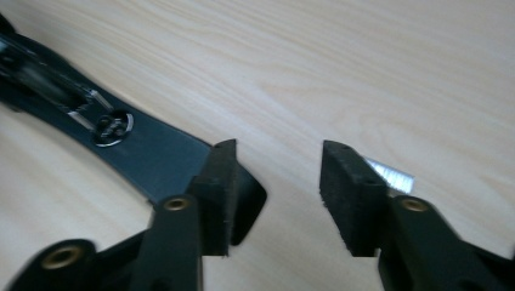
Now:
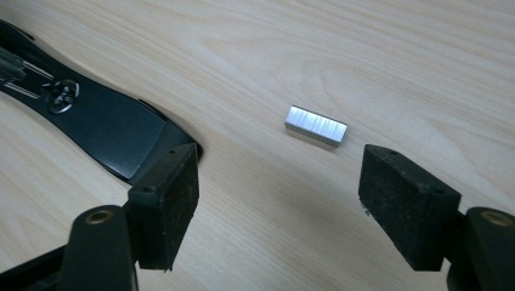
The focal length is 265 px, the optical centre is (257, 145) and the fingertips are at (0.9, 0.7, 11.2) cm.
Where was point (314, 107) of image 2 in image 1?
[375, 158]
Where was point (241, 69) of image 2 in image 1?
[300, 116]
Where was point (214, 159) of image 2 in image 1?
[278, 204]
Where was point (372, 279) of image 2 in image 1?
out of view
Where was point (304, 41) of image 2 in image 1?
[358, 96]
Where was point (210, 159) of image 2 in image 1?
[274, 204]
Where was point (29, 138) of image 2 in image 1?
[56, 171]
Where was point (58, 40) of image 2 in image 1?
[100, 69]
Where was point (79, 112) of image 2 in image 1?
[130, 146]
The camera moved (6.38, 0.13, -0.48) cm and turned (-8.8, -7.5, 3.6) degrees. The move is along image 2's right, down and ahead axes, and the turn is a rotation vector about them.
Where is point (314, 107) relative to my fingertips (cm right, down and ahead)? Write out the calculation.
Same point in image 1: (375, 158)
Lens distortion: small
Without the rotation = (375, 158) rotated by (8.8, 7.5, -3.6) degrees = (420, 107)
Disparity in x = 420 − 314 = 106 px
Pixels from centre = 420 − 257 = 163 px
Depth = (focal length × move right − pixels from centre × move ahead) / disparity = (265 × 6.38 − 163 × (-0.48)) / 106 = (1690.7 − (-78.24)) / 106 = 1768.94 / 106 = 16.7 cm
Right of the camera = (x − centre x) × depth / focal length = (314 − 257) × 16.7 / 265 = 3.6 cm
Down from the camera = (y − centre y) × depth / focal length = (107 − 145) × 16.7 / 265 = -2.4 cm
Offset = (right, down, depth) − fingertips = (3.6, -2.4, 16.7) − (0.9, 0.7, 11.2) = (2.7, -3.1, 5.5) cm
Would closing now pinch that exact spot? no
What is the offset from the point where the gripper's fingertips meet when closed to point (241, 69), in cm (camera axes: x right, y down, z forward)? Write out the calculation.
Same point in image 1: (300, 116)
Lens distortion: small
Without the rotation = (300, 116) rotated by (8.8, 7.5, -3.6) degrees = (335, 68)
Disparity in x = 335 − 241 = 94 px
Pixels from centre = 335 − 257 = 78 px
Depth = (focal length × move right − pixels from centre × move ahead) / disparity = (265 × 6.38 − 78 × (-0.48)) / 94 = (1690.7 − (-37.44)) / 94 = 1728.14 / 94 = 18.4 cm
Right of the camera = (x − centre x) × depth / focal length = (241 − 257) × 18.4 / 265 = -1.1 cm
Down from the camera = (y − centre y) × depth / focal length = (69 − 145) × 18.4 / 265 = -5.3 cm
Offset = (right, down, depth) − fingertips = (-1.1, -5.3, 18.4) − (0.9, 0.7, 11.2) = (-2.0, -6.0, 7.2) cm
Would closing now pinch that exact spot? no
